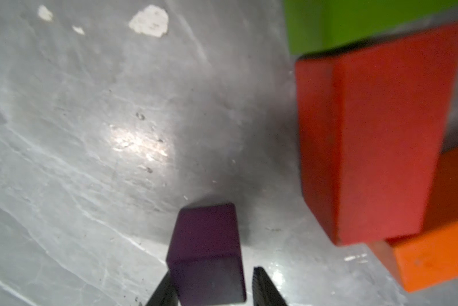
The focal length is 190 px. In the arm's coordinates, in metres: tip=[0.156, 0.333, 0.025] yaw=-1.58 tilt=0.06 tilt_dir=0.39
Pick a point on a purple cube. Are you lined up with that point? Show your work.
Purple cube: at (205, 257)
Going straight down, the gripper lands at: (208, 280)
Offset right in the picture ≈ -0.001 m
Offset up in the picture ≈ 0.027 m
Picture right, in the arm's axes = (cos(yaw), sin(yaw)) = (cos(-1.58), sin(-1.58)) = (-0.009, -1.000)
Picture up, in the arm's axes = (-sin(yaw), cos(yaw)) = (1.000, -0.009)
Move = offset right × picture right + offset up × picture up = -0.001 × (-0.009, -1.000) + 0.027 × (1.000, -0.009) = (0.027, 0.001) m
Target = tip + move = (0.156, 0.333) + (0.027, 0.001) = (0.183, 0.334) m
Distance to move = √(0.027² + 0.001²) = 0.027 m
Lined up (within 0.02 m)? 0.027 ≥ 0.02, so no
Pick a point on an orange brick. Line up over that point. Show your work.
Orange brick: at (425, 259)
Going straight down, the gripper lands at: (208, 280)
Offset right in the picture ≈ 0.083 m
Offset up in the picture ≈ 0.027 m
Picture right, in the arm's axes = (cos(yaw), sin(yaw)) = (cos(-1.58), sin(-1.58)) = (-0.009, -1.000)
Picture up, in the arm's axes = (-sin(yaw), cos(yaw)) = (1.000, -0.009)
Move = offset right × picture right + offset up × picture up = 0.083 × (-0.009, -1.000) + 0.027 × (1.000, -0.009) = (0.026, -0.083) m
Target = tip + move = (0.156, 0.333) + (0.026, -0.083) = (0.182, 0.250) m
Distance to move = √(0.026² + (-0.083)²) = 0.087 m
Lined up before the move (within 0.02 m)? 0.087 ≥ 0.02, so no
